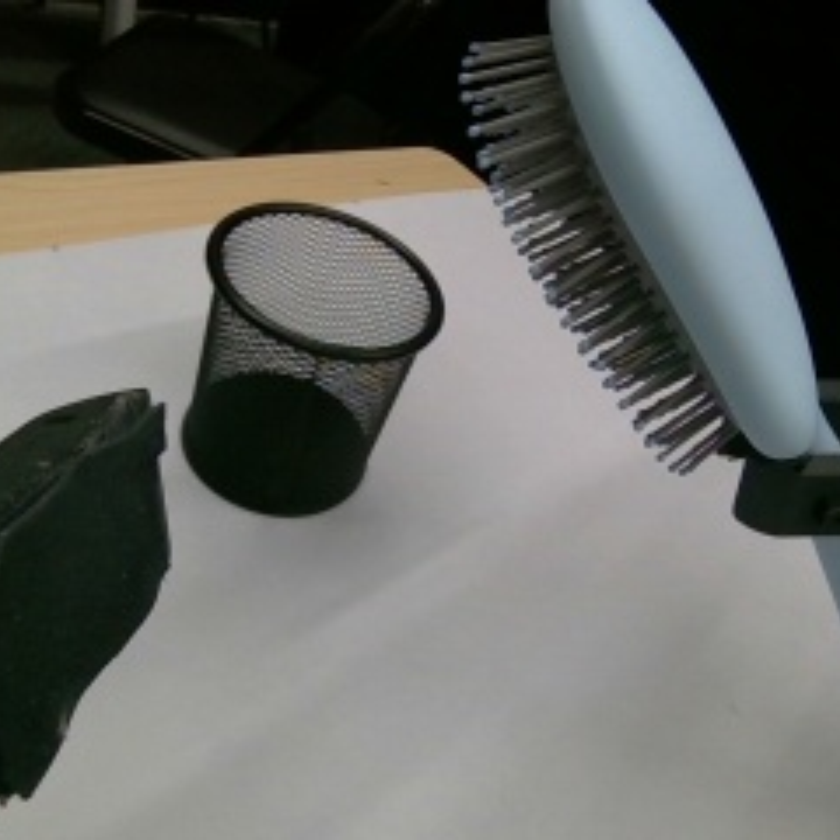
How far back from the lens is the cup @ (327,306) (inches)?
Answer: 13.4in
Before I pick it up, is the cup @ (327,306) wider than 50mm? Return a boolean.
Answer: true
